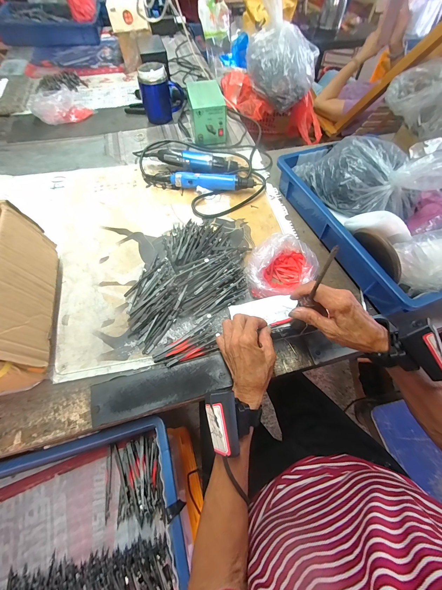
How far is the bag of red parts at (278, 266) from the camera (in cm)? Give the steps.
Opposite edges: (246, 266), (319, 266)
Actual size across the view ≈ 14.1 cm
Size in pixels = 319 − 246 = 73 px
Focal length ≈ 240 px
Distance = focal length × actual size ÷ size in pixels = 240 × 14.1 ÷ 73 = 46.4 cm
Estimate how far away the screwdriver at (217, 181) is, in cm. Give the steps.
Opposite edges: (169, 179), (255, 184)
Actual size across the view ≈ 21.6 cm
Size in pixels = √((255 − 169)² + (184 − 179)²) = 86 px
Distance = focal length × actual size ÷ size in pixels = 240 × 21.6 ÷ 86 = 60.3 cm
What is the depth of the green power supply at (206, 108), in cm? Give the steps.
Opposite edges: (203, 80), (213, 145)
Actual size across the view ≈ 19.1 cm
Size in pixels = √((213 − 203)² + (145 − 80)²) = 66 px
Distance = focal length × actual size ÷ size in pixels = 240 × 19.1 ÷ 66 = 69.5 cm
